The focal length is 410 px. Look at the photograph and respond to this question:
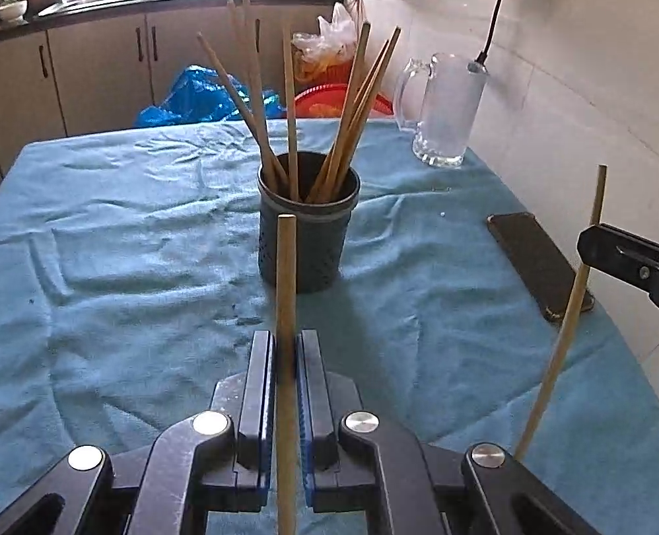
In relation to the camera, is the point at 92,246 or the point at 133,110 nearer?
the point at 92,246

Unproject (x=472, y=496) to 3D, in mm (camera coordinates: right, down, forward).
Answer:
(25, 39, 59)

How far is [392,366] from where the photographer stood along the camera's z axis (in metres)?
0.325

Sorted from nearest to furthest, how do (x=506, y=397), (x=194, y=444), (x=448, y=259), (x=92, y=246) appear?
(x=194, y=444), (x=506, y=397), (x=92, y=246), (x=448, y=259)

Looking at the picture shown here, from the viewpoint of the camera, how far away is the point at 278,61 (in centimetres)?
135.5

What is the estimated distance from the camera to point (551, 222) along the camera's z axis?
62.7cm

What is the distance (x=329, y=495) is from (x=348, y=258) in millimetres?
344

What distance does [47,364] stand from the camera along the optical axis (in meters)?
0.264

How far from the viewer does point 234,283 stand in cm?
35.9

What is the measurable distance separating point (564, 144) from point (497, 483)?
26.01 inches

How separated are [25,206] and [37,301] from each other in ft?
0.546

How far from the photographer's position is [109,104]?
1252mm

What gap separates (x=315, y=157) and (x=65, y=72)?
1.325 metres

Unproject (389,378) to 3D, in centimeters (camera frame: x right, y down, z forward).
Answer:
(4.9, 8.9, 31.6)

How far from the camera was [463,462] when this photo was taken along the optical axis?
67 millimetres

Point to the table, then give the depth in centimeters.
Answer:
(78, 300), 31.5 centimeters

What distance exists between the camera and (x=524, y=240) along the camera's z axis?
0.455 metres

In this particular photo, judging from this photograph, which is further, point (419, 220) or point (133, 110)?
point (133, 110)
